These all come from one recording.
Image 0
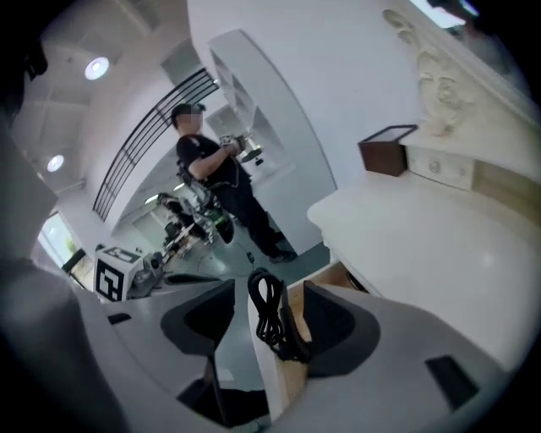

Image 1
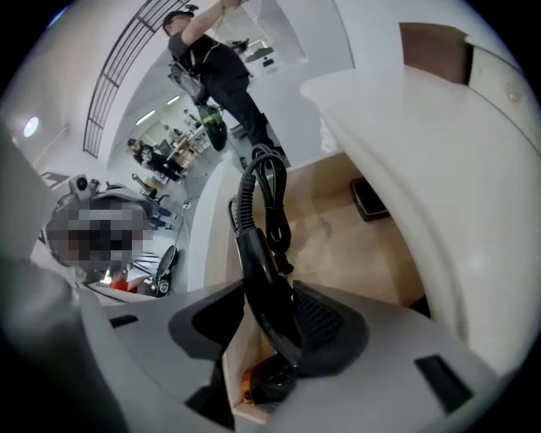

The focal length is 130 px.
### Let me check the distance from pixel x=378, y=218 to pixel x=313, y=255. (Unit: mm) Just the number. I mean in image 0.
1011

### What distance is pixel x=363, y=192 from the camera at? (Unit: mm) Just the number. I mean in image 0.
290

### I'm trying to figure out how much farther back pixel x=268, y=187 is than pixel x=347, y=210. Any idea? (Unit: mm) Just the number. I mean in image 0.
607

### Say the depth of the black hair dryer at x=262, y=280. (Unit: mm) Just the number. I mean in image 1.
95

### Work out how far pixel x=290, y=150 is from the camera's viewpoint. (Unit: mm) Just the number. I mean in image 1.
876

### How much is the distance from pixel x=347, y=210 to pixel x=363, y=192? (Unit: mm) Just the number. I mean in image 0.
77

